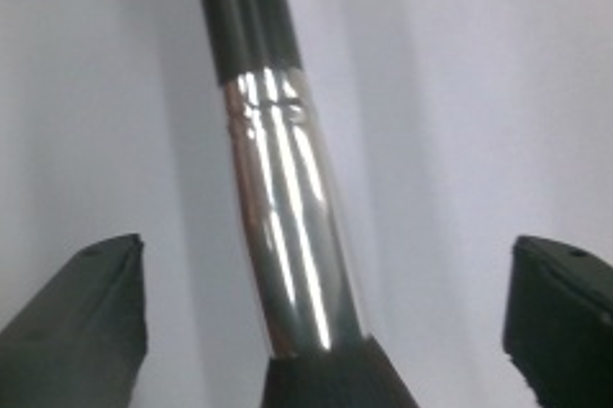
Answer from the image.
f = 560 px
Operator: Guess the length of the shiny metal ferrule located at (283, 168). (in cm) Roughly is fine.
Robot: 5 cm.
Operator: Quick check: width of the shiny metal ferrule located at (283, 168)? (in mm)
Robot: 17 mm.
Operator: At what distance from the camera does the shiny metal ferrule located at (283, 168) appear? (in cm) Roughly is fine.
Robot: 10 cm.
